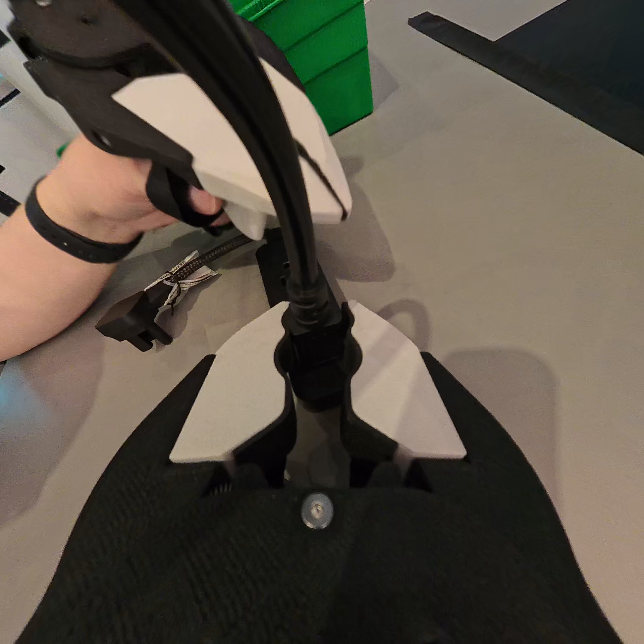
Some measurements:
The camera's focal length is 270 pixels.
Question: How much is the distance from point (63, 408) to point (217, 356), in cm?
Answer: 24.6cm

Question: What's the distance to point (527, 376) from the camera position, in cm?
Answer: 12.7cm

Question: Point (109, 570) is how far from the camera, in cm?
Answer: 4.3cm

